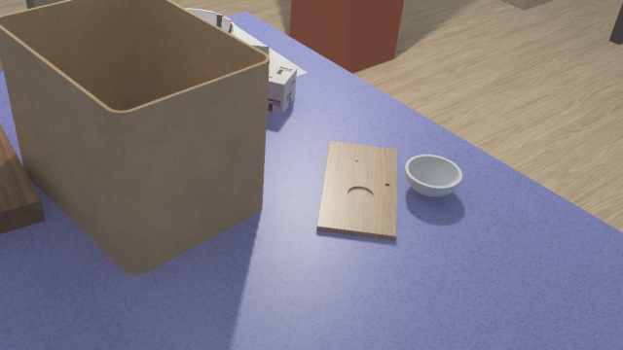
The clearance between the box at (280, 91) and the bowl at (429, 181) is 25.1 cm.
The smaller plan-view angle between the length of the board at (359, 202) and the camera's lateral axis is 84°.
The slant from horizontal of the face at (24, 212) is 90°.
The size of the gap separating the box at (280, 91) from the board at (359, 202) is 11.4 cm.
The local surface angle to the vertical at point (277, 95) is 1°.
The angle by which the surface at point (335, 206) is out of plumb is 90°.
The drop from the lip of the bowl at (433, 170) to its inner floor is 3.1 cm.
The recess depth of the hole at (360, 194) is 0.3 cm.
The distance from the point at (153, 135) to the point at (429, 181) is 46.0 cm.
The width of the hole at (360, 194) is 3.8 cm.
